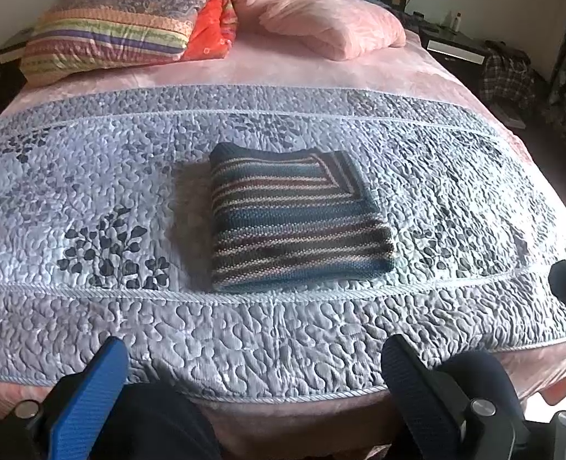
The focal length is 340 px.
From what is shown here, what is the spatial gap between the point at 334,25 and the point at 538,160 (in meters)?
1.666

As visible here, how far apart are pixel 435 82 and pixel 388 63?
0.573 ft

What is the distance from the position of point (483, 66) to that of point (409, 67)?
1.027 meters

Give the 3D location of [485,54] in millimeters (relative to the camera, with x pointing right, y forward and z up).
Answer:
(1210, 1534, 1029)

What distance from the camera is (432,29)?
153.8 cm

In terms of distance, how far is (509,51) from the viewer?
5.369 ft

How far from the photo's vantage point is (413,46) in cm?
125.9

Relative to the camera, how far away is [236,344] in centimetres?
26.6

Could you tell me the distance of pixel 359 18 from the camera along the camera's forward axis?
36.30 inches

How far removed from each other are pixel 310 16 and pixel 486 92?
149.0cm

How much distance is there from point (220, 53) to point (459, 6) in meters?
1.765

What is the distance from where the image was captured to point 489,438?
51 mm

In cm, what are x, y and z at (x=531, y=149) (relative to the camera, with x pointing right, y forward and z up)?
(163.1, 172.3, 53.2)

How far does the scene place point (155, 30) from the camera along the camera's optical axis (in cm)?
56.9

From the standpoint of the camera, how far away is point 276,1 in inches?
37.09

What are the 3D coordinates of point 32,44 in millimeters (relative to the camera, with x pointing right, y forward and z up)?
(-549, 519, 431)

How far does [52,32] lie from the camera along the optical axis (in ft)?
1.682
